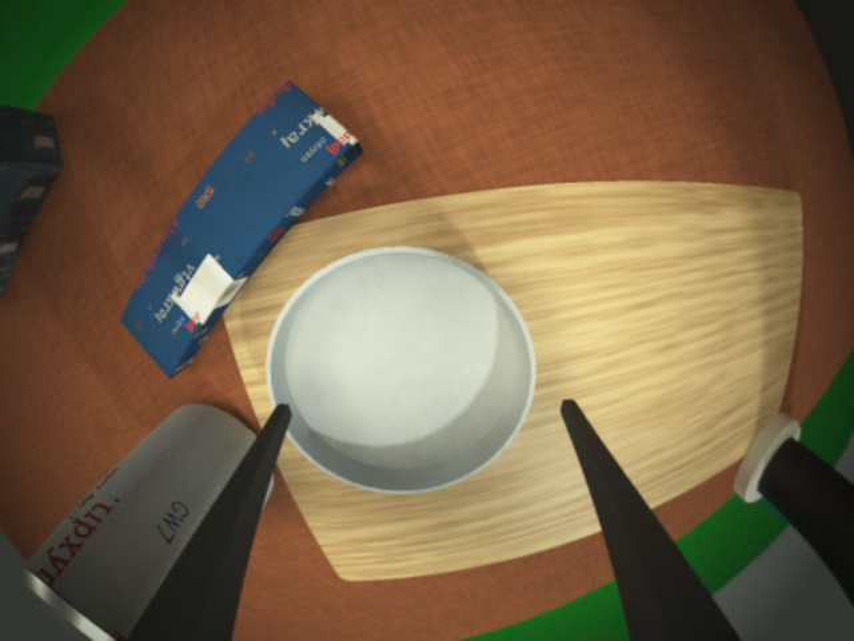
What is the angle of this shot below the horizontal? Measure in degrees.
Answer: 75
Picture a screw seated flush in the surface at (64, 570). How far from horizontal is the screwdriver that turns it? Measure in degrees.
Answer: 0
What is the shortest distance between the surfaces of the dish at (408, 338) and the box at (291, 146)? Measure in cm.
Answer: 2
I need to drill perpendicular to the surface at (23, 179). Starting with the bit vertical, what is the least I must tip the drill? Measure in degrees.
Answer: 90
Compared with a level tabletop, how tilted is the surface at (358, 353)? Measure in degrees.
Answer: 0
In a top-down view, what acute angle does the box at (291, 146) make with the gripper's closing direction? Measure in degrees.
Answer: 43
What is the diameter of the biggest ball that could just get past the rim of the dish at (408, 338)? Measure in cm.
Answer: 10
